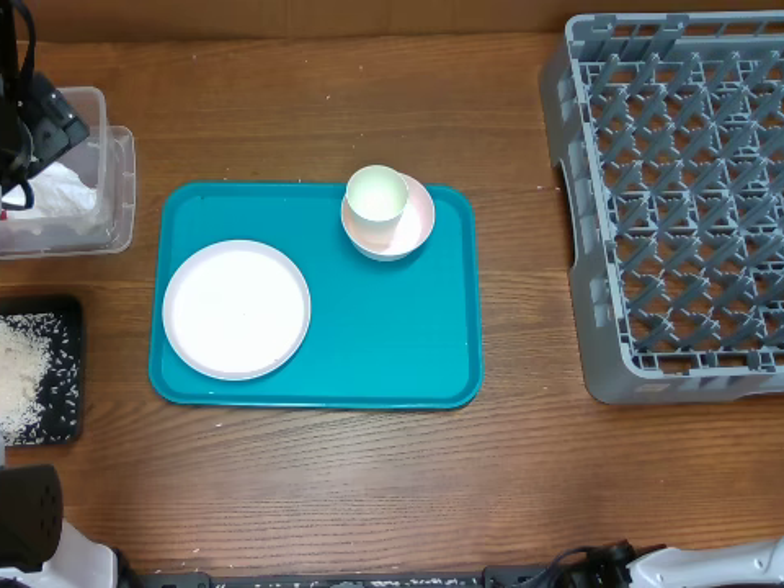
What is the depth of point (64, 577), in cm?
57.2
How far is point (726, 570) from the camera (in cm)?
56.8
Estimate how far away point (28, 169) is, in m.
0.626
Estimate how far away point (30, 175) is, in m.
0.627
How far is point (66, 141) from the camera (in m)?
0.632
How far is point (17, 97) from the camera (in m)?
0.619
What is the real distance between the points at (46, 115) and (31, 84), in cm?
4.2
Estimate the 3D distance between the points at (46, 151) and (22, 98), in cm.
4.6
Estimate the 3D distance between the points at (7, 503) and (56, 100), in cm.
36.9
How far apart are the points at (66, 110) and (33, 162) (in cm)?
5.8
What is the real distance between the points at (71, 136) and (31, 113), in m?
0.040
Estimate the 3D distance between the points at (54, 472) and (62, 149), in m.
0.279
